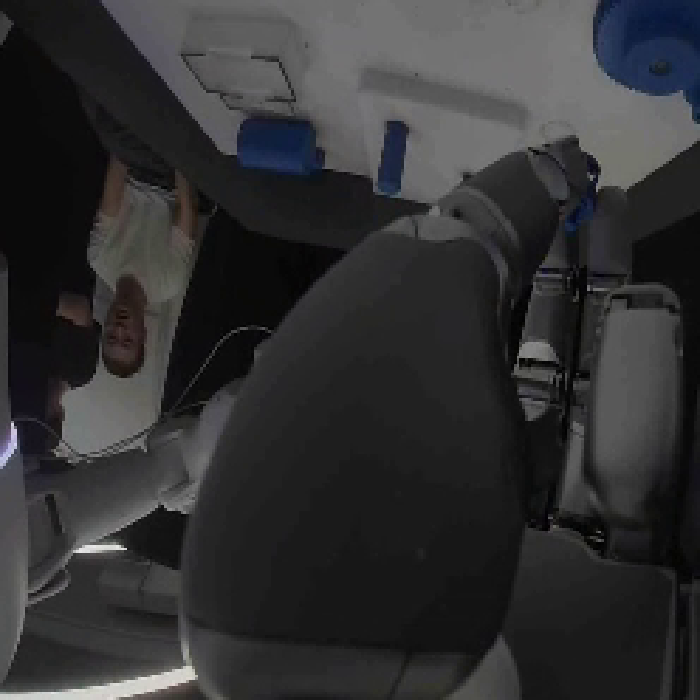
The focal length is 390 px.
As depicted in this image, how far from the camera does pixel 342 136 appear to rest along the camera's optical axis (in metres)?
0.32

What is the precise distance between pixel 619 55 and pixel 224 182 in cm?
49.4

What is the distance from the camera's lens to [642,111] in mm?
166

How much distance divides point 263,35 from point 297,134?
0.10m

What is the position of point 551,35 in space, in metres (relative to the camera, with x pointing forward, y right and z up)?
(0.147, 0.092, 0.127)

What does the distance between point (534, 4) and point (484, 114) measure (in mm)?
82

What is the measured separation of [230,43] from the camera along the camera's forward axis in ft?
0.66

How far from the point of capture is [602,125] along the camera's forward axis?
194 mm

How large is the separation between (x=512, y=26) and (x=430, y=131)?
3.96 inches

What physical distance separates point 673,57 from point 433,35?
0.12 m

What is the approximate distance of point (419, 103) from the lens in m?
0.22

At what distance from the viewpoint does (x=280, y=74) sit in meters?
0.22

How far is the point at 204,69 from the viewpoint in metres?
0.22

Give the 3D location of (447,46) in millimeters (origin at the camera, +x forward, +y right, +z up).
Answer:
(183, 46, 134)

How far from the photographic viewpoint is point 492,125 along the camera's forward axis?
219 millimetres

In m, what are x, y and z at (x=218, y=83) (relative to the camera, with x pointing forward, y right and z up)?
(0.237, -0.097, 0.137)

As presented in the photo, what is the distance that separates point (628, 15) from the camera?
0.345ft
